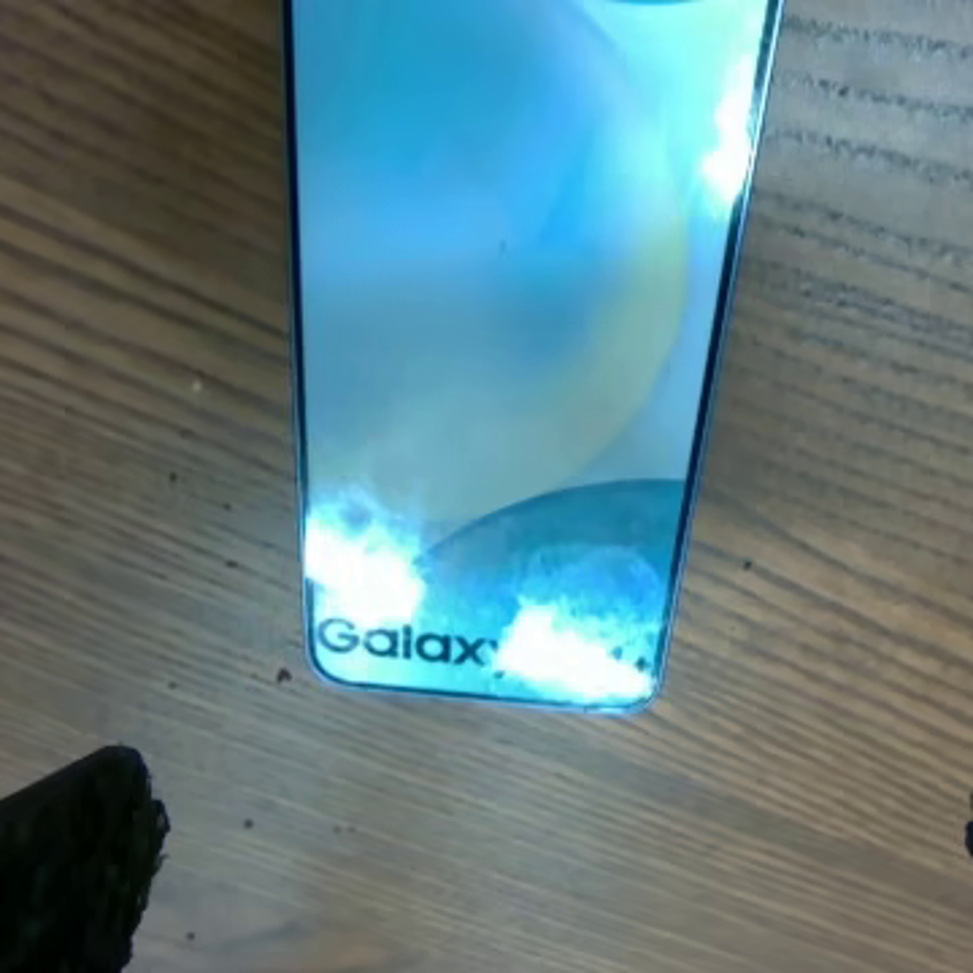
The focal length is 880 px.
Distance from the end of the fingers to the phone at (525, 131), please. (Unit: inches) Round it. 4
